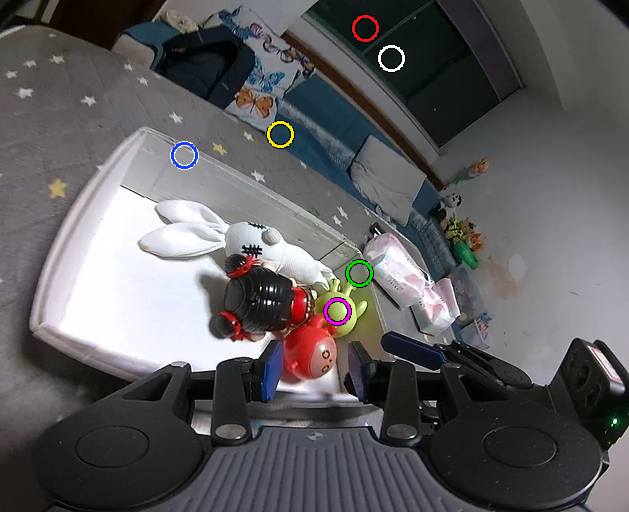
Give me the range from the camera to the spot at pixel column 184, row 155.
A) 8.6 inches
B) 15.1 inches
A

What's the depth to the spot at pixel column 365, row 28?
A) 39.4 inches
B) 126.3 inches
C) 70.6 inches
C

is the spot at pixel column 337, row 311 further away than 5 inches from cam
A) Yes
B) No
A

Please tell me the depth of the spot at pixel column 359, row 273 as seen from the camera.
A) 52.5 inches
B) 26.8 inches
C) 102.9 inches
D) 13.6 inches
D

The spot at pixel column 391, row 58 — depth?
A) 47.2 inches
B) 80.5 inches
B

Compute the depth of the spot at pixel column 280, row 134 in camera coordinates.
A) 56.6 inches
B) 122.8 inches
A

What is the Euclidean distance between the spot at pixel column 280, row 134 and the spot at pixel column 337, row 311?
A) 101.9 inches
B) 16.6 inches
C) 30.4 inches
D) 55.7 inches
D

